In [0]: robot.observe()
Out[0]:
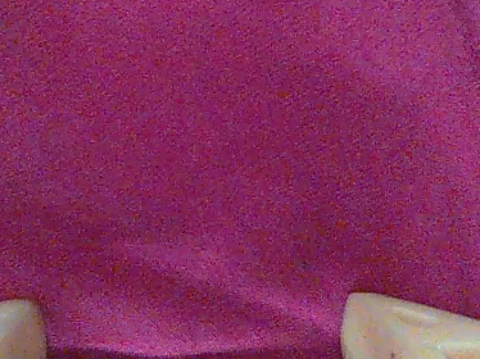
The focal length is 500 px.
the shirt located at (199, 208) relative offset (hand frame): 0.000 m to the right, 0.023 m up, 0.002 m forward
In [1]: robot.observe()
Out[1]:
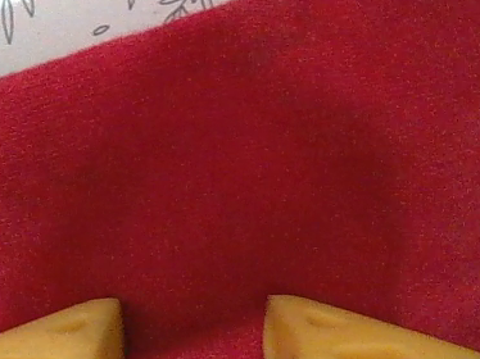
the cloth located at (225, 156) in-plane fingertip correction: 0.005 m to the right, 0.030 m up
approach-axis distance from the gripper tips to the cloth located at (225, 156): 0.008 m
